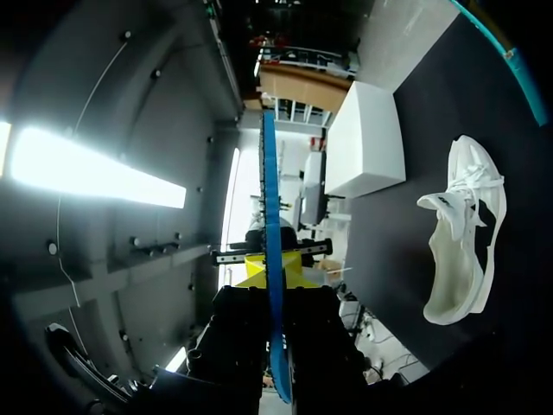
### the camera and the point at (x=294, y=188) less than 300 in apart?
yep

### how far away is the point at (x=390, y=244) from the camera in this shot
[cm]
The camera is 44.1 cm from the point at (x=390, y=244).

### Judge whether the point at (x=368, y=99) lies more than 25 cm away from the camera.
yep

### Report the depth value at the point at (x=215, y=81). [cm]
It's about 322.8 cm away.

